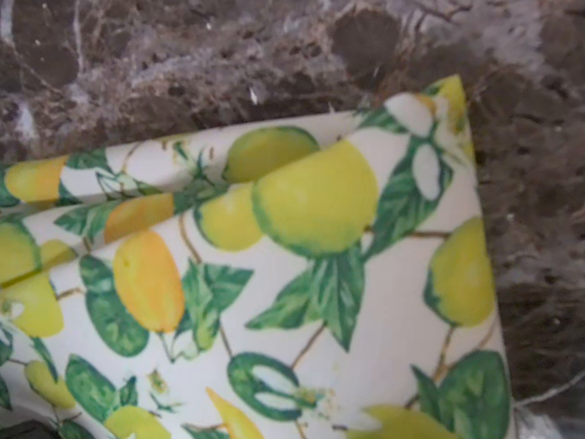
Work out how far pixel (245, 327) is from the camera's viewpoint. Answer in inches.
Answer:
3.8 inches
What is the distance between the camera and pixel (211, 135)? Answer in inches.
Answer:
4.5 inches
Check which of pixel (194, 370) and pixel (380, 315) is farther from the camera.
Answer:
pixel (194, 370)
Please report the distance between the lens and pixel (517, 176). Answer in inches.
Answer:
3.6 inches
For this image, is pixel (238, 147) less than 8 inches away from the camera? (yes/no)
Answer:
yes
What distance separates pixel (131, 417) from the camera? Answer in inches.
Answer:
5.0 inches
